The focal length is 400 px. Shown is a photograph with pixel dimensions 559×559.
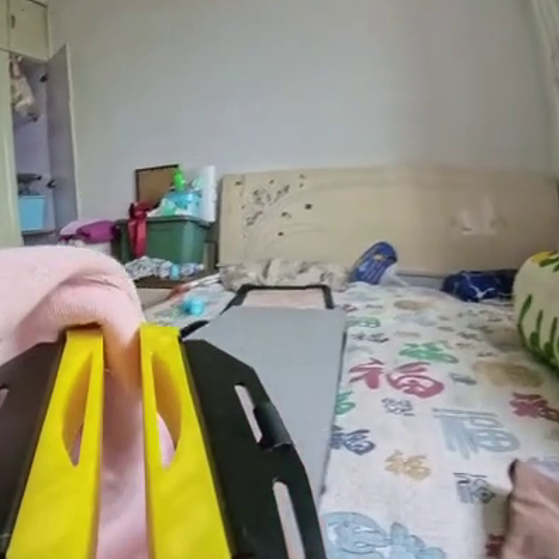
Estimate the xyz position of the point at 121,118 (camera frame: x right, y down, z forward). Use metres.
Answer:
(-1.242, -1.416, 3.104)

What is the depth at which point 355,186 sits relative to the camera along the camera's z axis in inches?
109.59

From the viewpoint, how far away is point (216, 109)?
9.691ft

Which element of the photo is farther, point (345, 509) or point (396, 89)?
point (396, 89)

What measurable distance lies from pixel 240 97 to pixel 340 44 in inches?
33.20

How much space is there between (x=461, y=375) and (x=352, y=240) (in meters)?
1.75

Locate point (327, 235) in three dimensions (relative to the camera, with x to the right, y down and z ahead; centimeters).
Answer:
(33.3, -29.7, 280.5)

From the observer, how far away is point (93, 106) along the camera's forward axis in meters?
3.12

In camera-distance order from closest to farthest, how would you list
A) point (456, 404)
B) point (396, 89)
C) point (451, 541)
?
point (451, 541), point (456, 404), point (396, 89)

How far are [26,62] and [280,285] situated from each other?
3.12 meters

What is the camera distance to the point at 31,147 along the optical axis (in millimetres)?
3185

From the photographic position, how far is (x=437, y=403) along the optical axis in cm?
90.6

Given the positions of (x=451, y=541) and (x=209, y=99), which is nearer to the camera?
(x=451, y=541)

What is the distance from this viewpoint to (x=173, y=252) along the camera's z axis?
2718 mm

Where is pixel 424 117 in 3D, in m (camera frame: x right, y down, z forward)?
(1.048, -1.083, 2.665)

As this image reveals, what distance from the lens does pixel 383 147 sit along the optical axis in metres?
2.75

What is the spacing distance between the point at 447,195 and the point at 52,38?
365.5 centimetres

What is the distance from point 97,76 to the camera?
3073 mm

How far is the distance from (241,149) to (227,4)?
120.5 centimetres

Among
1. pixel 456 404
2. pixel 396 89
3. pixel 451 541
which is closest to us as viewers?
pixel 451 541

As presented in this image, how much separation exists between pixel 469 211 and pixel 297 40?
165.0cm

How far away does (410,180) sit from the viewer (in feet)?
8.87

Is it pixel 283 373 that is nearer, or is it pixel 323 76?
pixel 283 373
